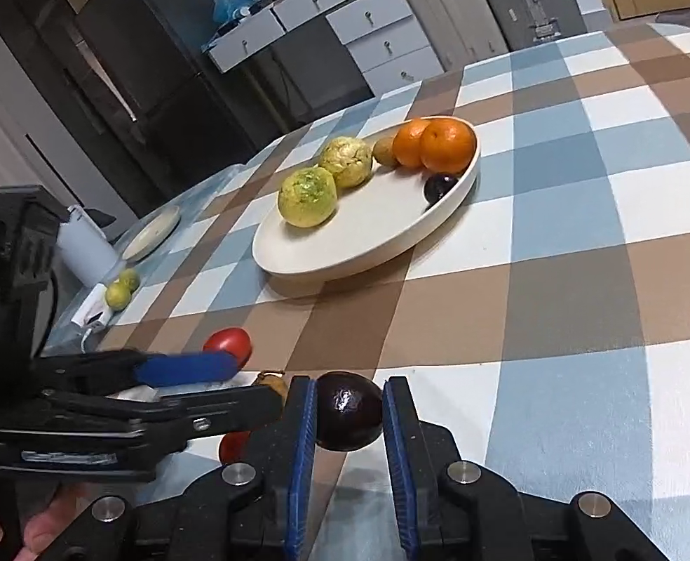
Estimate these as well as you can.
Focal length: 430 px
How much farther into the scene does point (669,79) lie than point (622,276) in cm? 8.7 cm
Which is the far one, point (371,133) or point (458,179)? point (371,133)
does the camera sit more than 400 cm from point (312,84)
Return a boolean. false
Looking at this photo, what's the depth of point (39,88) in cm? 228.8 cm
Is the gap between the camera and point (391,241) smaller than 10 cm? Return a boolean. false
